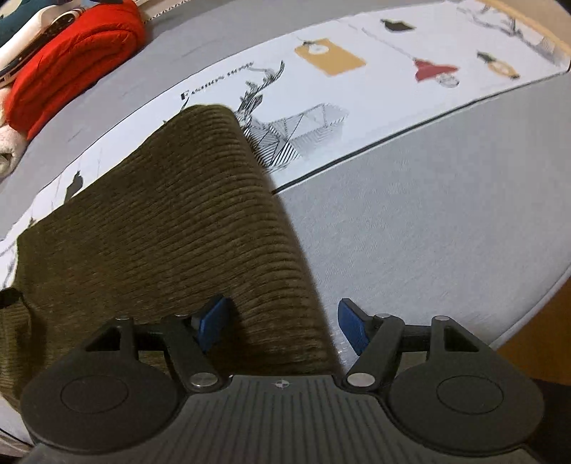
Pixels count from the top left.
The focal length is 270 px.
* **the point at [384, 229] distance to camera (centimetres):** 16
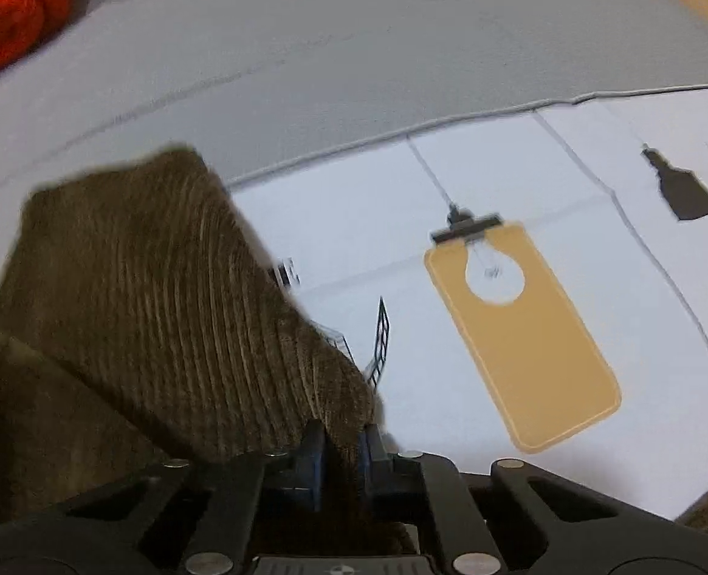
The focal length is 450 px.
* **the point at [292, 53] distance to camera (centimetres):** 35
